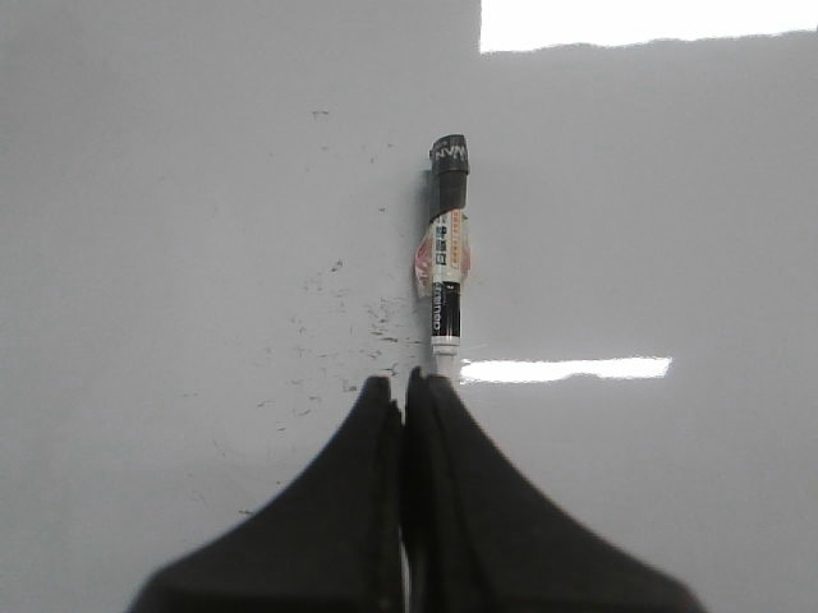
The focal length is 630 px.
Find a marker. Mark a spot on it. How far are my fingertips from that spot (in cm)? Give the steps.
Where the fingertips would meet: pixel (407, 459), depth ~ 11.6 cm
Marker: pixel (450, 156), depth ~ 32.9 cm
Forward = object depth - fingertip depth = 32.9 - 11.6 = 21.3 cm
Right of the fingertips ~ 2.2 cm
Down from the fingertips ~ -9.8 cm
Straight-line distance = sqrt(forward**2 + right**2 + down**2) = sqrt(21.3**2 + 2.2**2 + (-9.8)**2) = 23.5 cm
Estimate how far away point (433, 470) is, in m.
0.080
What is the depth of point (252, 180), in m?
0.359
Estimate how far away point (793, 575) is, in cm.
30.4
